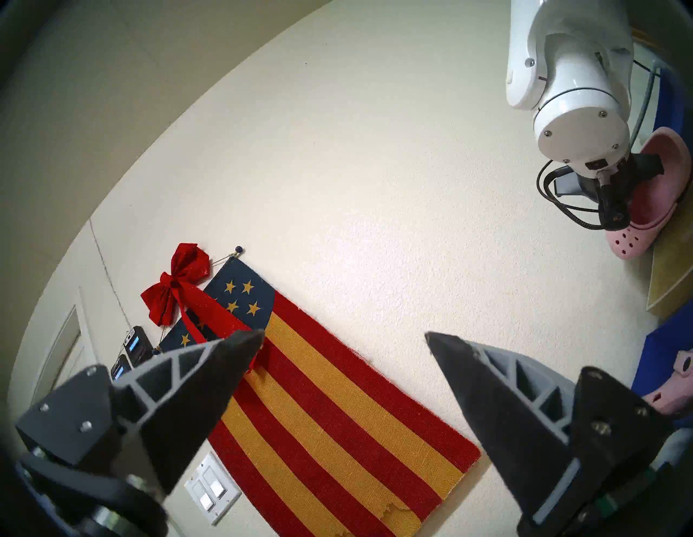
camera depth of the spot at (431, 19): 109.3 centimetres
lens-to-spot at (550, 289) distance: 43.9 centimetres
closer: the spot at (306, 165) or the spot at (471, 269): The spot at (471, 269)
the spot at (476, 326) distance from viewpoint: 45.7 centimetres
